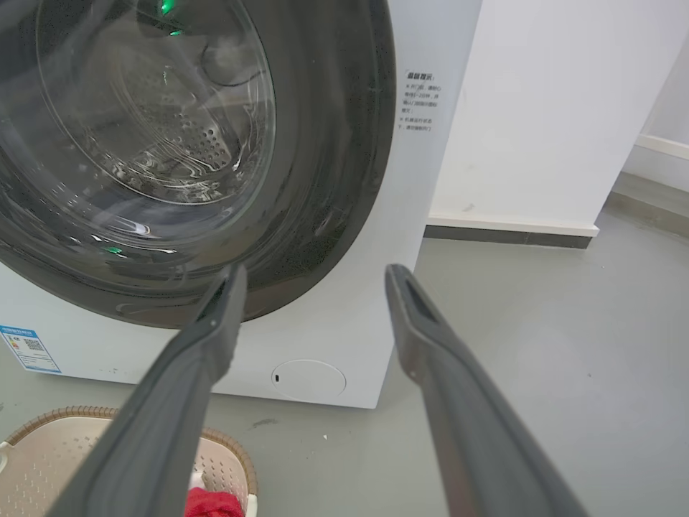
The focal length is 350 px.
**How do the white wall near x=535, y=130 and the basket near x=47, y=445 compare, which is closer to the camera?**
The basket is closest.

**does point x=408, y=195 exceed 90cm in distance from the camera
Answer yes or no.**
No.

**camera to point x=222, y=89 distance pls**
Estimated at 33.9cm.

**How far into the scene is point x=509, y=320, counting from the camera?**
Around 82.3cm.

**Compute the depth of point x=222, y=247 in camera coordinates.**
Depth: 37.9cm.

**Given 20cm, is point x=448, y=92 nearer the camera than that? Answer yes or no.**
No.

